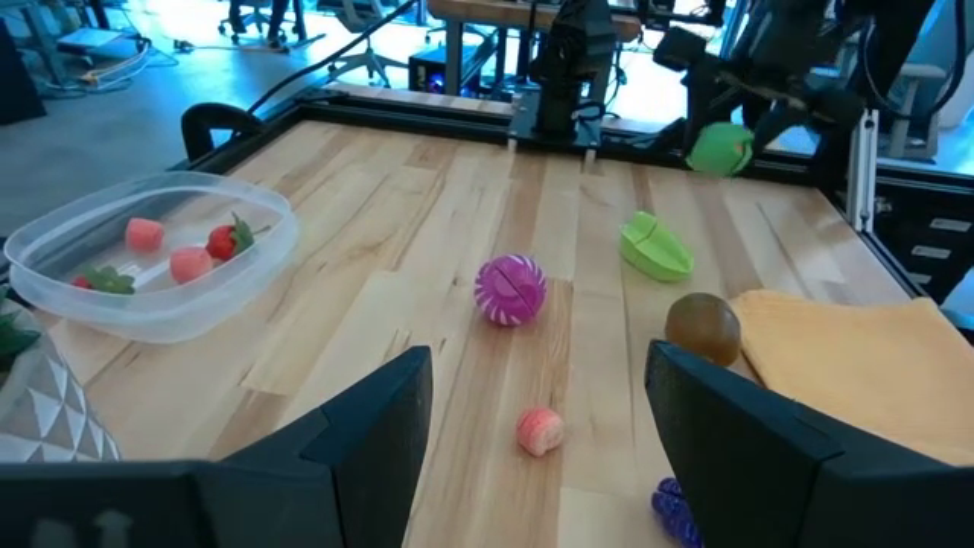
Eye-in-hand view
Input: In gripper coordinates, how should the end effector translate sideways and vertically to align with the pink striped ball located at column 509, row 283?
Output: 0.2 cm to the right; 7.3 cm down
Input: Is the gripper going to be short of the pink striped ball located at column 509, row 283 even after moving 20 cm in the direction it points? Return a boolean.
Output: true
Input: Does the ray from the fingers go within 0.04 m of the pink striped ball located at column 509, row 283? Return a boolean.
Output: false
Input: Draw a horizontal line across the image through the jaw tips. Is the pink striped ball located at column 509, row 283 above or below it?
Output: above
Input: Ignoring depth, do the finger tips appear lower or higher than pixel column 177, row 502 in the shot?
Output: higher
